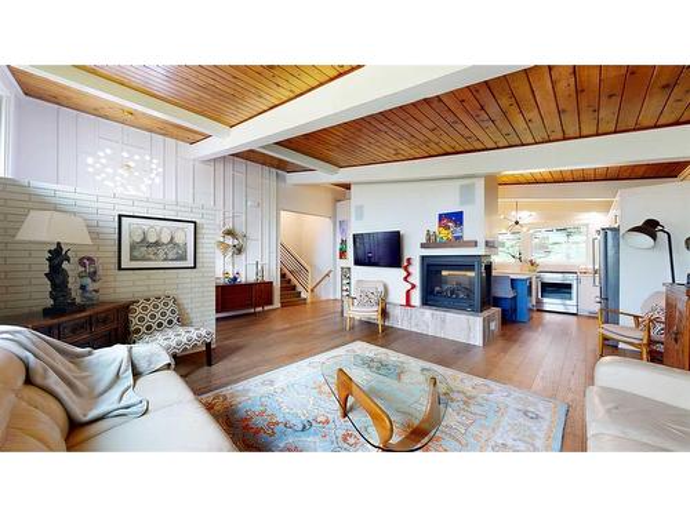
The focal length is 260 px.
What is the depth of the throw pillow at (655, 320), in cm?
282.2
